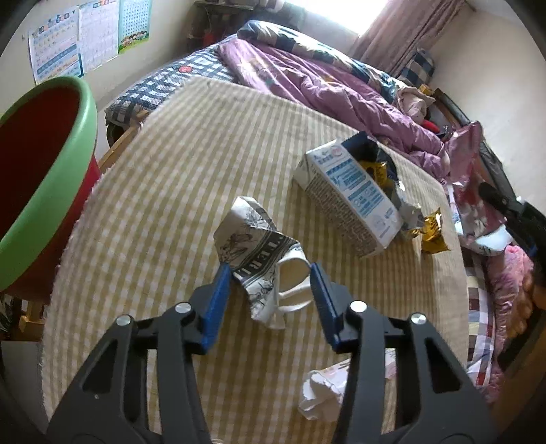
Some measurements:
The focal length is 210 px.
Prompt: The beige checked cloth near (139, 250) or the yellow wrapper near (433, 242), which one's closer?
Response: the beige checked cloth

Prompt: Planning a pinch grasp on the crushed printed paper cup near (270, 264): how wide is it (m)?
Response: around 0.046m

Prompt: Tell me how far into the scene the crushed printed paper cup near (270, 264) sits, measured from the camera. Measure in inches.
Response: around 5.1in

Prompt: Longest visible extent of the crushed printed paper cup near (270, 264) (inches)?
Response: around 3.0in

